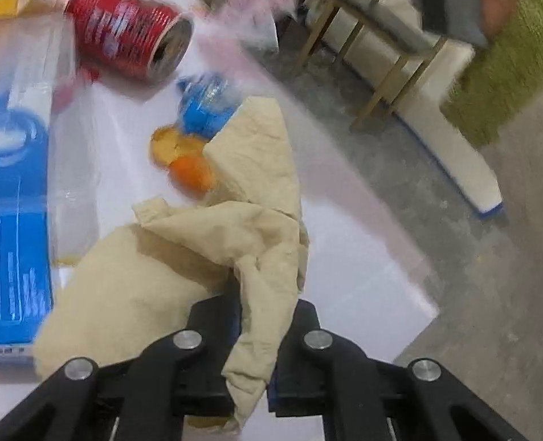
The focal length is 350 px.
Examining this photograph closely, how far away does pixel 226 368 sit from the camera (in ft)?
0.247

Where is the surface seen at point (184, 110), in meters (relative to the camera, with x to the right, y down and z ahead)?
(-0.060, -0.077, 0.231)

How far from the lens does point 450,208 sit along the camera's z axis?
132.2 centimetres

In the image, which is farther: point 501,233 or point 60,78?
point 501,233

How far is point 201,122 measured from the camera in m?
0.231

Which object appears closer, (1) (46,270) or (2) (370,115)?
(1) (46,270)

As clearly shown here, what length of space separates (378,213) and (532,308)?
1.478 meters

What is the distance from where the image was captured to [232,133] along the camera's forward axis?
0.122m

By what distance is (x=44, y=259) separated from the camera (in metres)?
0.129

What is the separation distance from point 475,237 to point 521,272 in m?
0.377

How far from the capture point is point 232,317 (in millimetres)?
92

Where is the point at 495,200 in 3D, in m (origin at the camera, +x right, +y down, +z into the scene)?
(0.996, -0.066, 1.323)

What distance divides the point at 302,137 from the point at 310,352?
0.267 metres

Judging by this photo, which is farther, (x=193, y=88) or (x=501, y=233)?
(x=501, y=233)

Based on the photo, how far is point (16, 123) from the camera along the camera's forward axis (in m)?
0.154

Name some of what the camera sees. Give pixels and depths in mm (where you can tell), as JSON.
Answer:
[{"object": "white table", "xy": [366, 224], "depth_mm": 290}, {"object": "clear case", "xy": [1, 201]}, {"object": "blue wrapper", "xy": [209, 104], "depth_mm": 237}, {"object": "beige crumpled cloth", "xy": [207, 235], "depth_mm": 106}, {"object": "red can", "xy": [130, 27], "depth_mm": 218}]

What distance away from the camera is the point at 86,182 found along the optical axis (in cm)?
19.7

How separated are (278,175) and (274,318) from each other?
0.162ft
